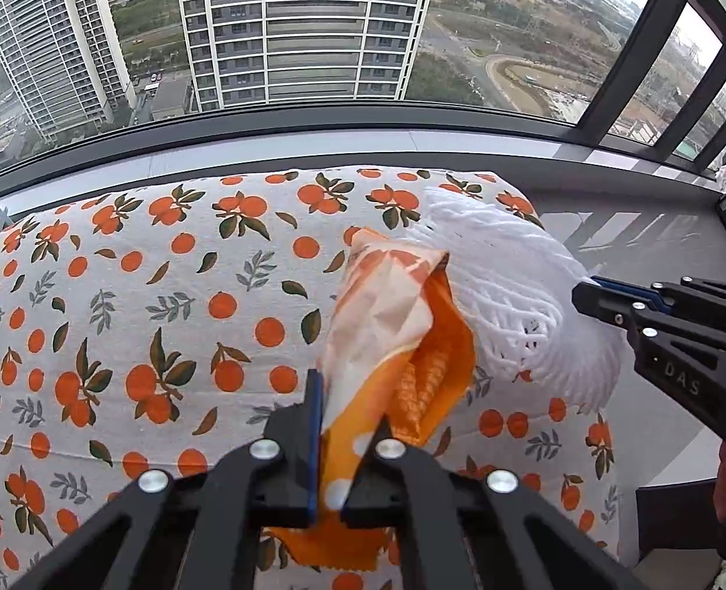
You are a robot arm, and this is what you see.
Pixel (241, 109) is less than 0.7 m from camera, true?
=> no
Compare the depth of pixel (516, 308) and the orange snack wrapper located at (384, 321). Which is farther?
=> pixel (516, 308)
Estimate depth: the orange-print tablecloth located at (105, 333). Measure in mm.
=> 215 mm
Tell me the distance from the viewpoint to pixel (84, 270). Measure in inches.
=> 9.2 in
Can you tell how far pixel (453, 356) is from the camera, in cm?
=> 14.9 cm
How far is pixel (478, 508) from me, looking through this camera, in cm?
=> 6.6 cm
